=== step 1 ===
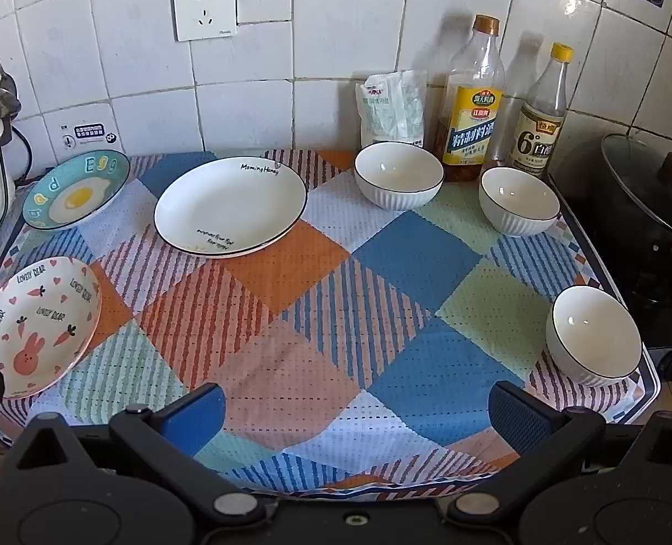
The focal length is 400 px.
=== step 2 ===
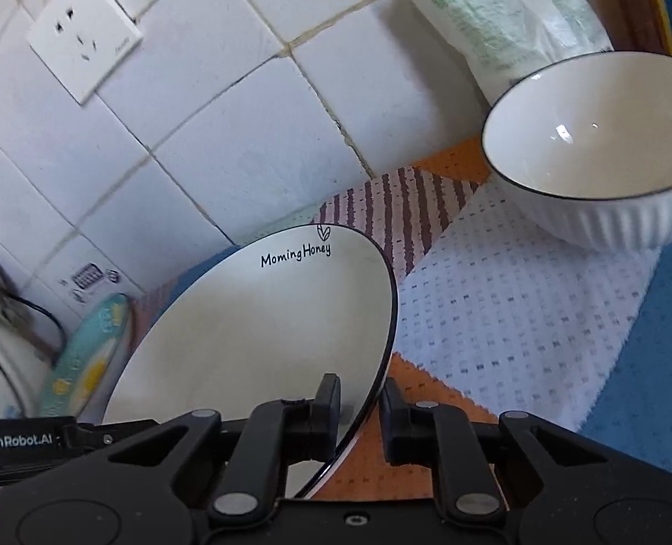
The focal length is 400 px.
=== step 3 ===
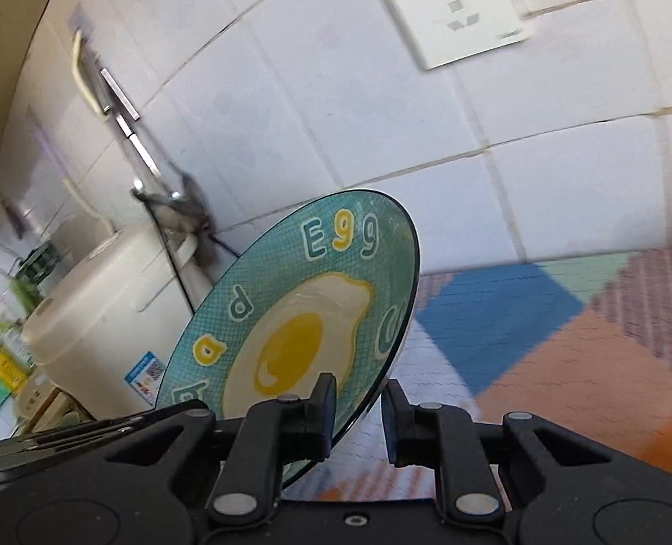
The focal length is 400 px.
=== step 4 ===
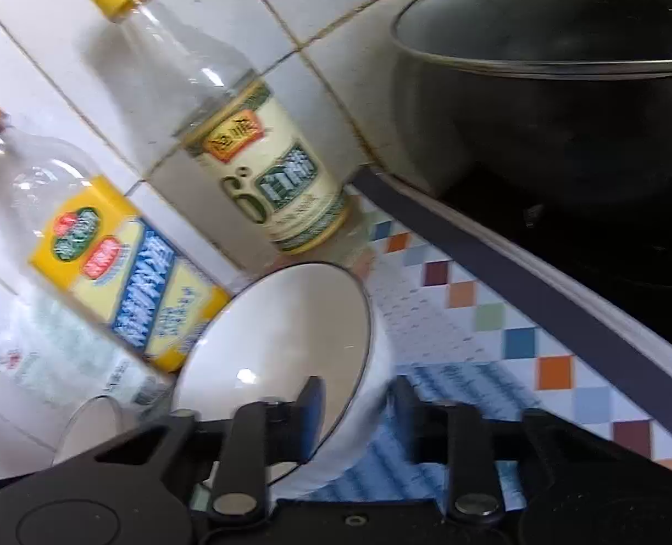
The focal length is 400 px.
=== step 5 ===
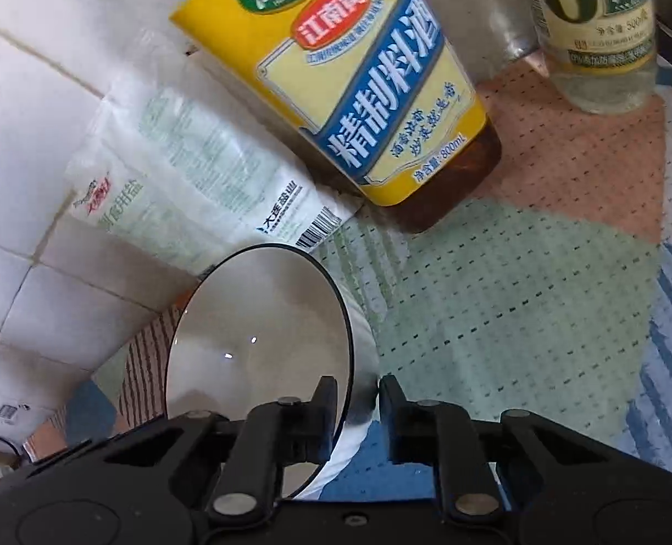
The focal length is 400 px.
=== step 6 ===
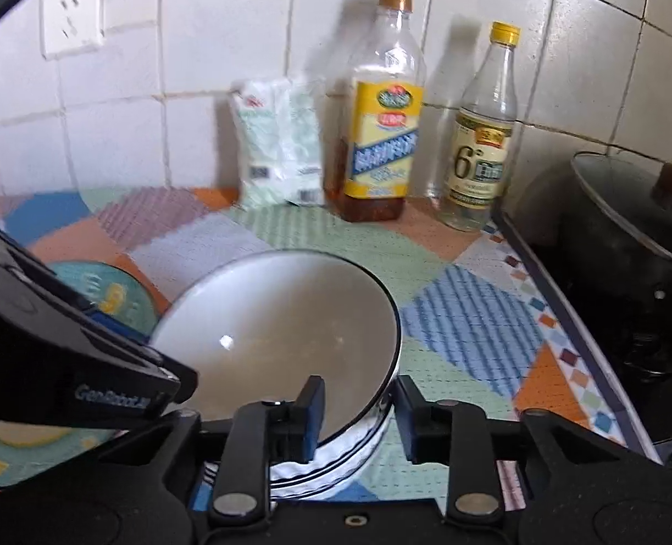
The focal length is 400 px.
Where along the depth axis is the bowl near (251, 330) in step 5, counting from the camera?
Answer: Close to 17.7 centimeters.
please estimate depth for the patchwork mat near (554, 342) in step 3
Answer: 26.7 centimeters from the camera.
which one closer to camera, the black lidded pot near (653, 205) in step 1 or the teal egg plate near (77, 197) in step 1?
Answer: The black lidded pot is closer.
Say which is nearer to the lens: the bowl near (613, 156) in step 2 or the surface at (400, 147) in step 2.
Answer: The bowl near (613, 156) in step 2 is nearer the lens.
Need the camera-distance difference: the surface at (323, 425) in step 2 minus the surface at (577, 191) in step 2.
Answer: Roughly -6.4 centimeters.
